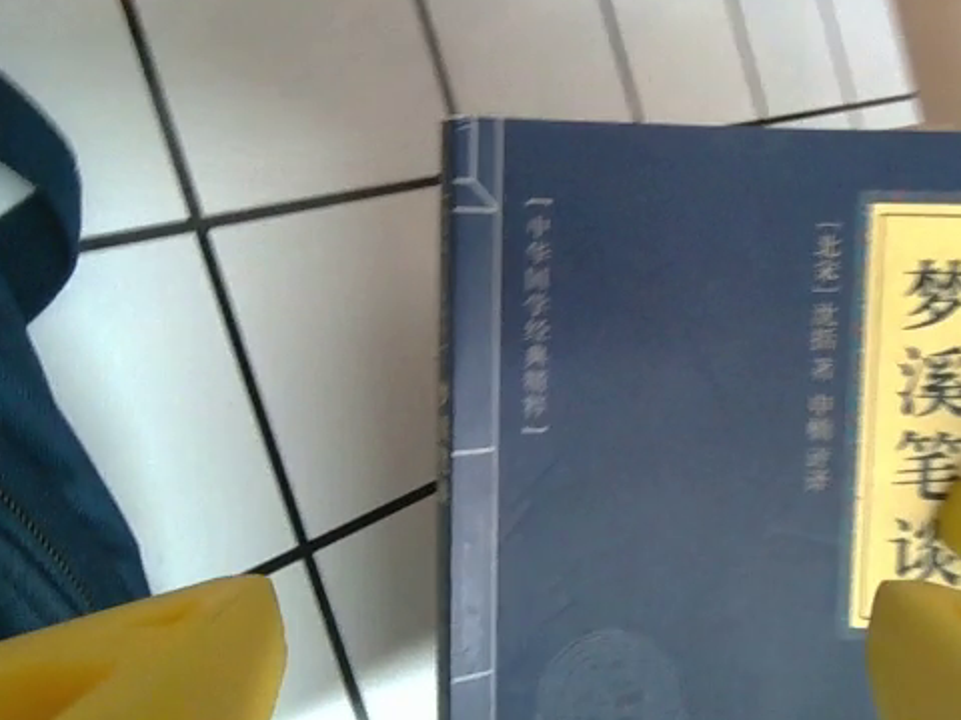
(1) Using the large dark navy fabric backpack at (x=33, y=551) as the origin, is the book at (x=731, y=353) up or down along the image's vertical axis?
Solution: Up.
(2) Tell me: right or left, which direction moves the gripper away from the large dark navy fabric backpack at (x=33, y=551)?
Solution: Right.
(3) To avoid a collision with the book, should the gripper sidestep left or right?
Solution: Left.
